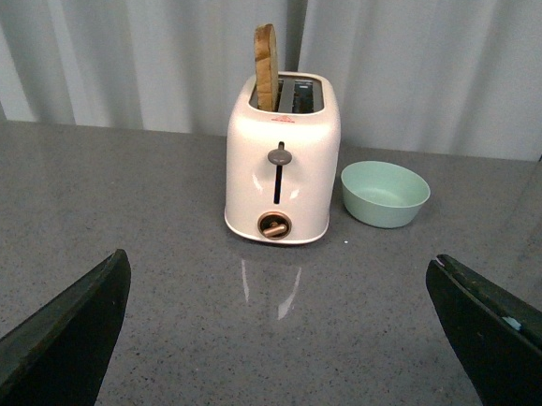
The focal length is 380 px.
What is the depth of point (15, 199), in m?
0.549
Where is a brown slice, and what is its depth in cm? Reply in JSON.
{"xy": [266, 54], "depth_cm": 41.6}
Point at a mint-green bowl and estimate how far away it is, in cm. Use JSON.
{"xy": [385, 195], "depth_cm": 56.6}
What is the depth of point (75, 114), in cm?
77.1
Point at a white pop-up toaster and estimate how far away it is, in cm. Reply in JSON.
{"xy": [283, 151], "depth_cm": 36.8}
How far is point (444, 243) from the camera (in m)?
0.480
